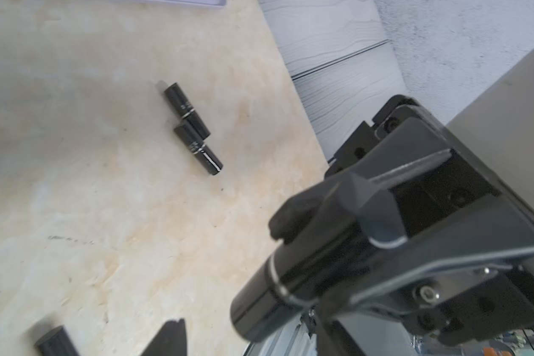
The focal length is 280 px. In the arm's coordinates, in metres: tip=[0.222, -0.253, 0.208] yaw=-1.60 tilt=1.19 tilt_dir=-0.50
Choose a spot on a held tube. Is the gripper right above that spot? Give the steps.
Held tube: pixel (261, 299)
Where the gripper would land: (49, 332)
Offset right in the image: about 0.001 m
Offset up in the image: about 0.007 m
Image right, in the arm's axes = (cos(yaw), sin(yaw)) = (cos(-1.60), sin(-1.60)) = (-0.029, -1.000)
Image up, in the arm's axes = (-sin(yaw), cos(yaw)) = (1.000, -0.029)
Move = offset right * image right + offset up * image up = 0.001 * (-0.029, -1.000) + 0.007 * (1.000, -0.029) = (0.007, -0.001) m
Goal = tip + move = (0.222, -0.253) + (0.007, -0.001) = (0.229, -0.254) m
Distance to move = sqrt(0.007^2 + (-0.001)^2) = 0.007 m
Lined up (within 0.02 m)? 0.007 < 0.02, so yes
